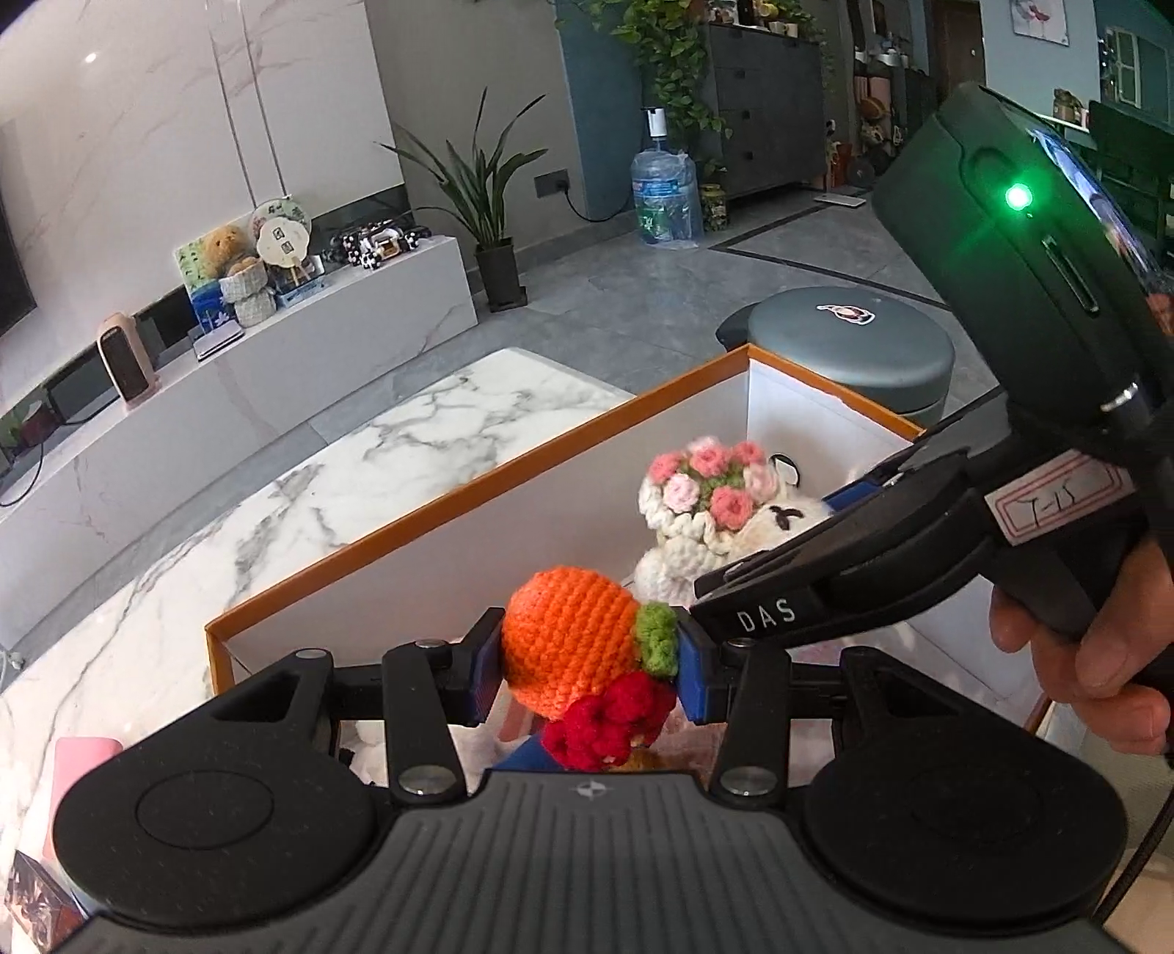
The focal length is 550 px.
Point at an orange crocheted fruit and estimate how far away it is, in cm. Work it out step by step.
Pixel: (569, 643)
Endpoints: (502, 642), (635, 644)
Apparent size = √((635 − 502)² + (644 − 642)²) = 133 px
Real size ≈ 3.2 cm
Depth = focal length × real size ÷ apparent size = 550 × 3.2 ÷ 133 = 13.2 cm
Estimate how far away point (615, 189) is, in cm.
212.6
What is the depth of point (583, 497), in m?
0.26
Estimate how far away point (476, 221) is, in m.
1.60
